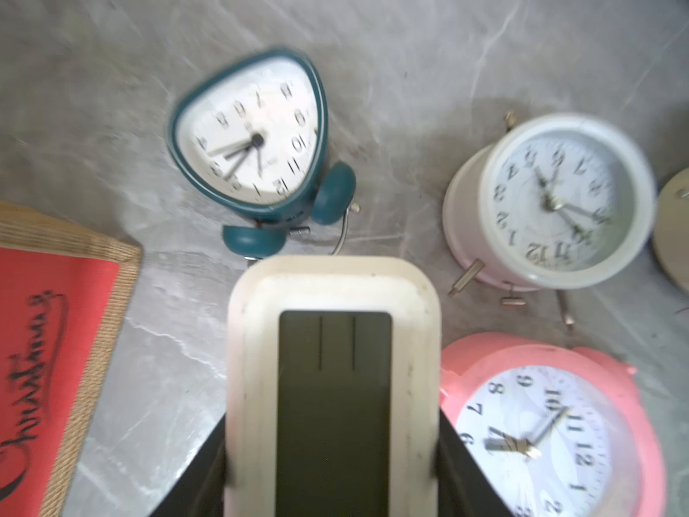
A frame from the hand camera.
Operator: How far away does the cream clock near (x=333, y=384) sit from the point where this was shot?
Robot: 71 mm
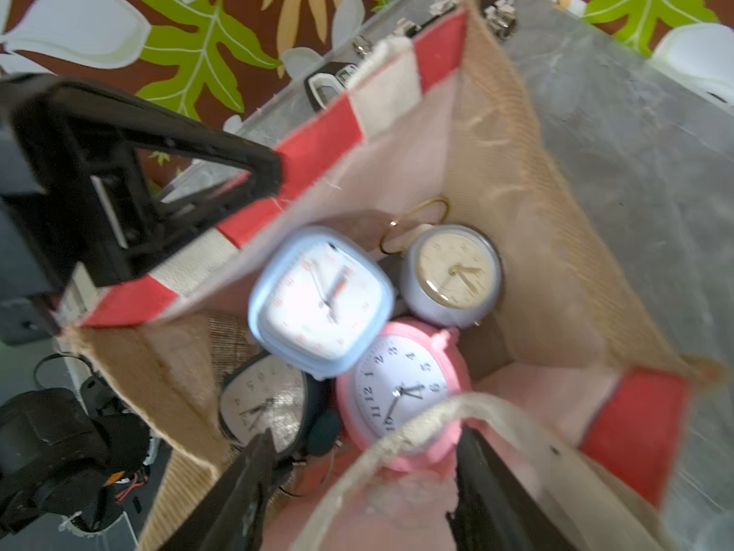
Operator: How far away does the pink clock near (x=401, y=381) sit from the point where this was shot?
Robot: 252 mm
